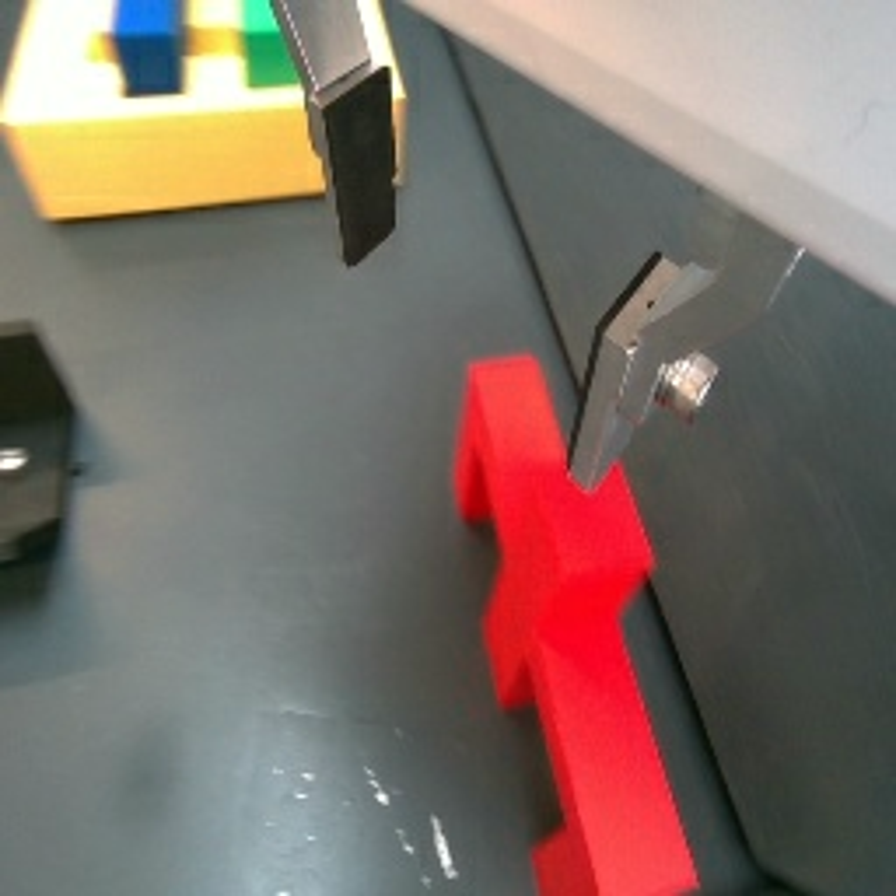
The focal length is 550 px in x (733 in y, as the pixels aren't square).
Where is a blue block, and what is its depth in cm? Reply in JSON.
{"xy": [152, 36], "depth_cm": 31.0}
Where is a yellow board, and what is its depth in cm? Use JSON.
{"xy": [82, 148], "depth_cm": 32.4}
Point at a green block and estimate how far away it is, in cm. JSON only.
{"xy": [267, 64], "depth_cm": 33.3}
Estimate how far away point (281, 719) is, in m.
0.231
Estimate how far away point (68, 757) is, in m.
0.217
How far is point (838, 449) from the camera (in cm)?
22.4
